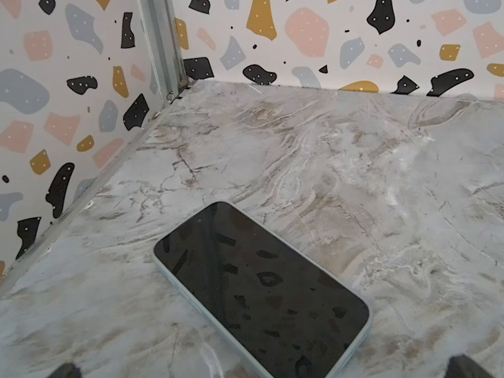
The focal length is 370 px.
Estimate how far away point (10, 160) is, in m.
0.333
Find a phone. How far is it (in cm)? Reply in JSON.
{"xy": [289, 315], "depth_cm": 22.3}
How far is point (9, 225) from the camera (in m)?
0.338
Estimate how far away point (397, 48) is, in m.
0.462
